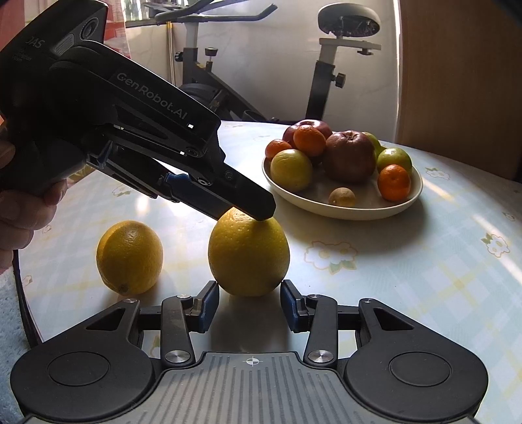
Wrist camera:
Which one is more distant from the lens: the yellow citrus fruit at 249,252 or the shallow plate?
The shallow plate.
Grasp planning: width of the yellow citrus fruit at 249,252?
It measures about 46 millimetres.
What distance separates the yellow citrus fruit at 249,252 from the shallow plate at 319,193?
They're about 166 millimetres apart.
